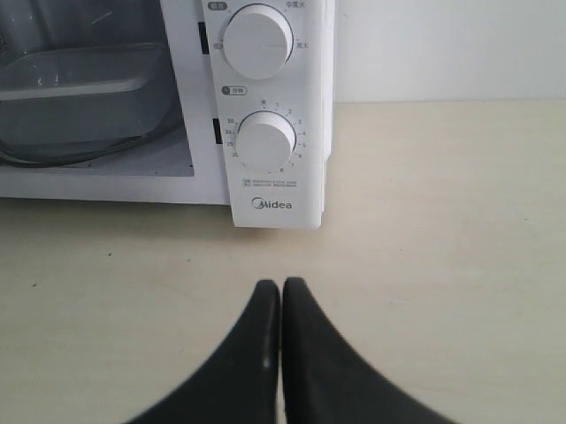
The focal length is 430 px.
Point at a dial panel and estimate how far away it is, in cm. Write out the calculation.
Pixel: (266, 142)
Edge pixels: (265, 111), (265, 172)
Span in the image = 172 − 111 = 61 px
Actual span ≈ 4.8 cm
Depth = focal length × actual span / span in the image = 430 × 4.8 / 61 = 33.8 cm
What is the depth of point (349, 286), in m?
0.35
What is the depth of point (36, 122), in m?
0.44
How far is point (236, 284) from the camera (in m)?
0.36
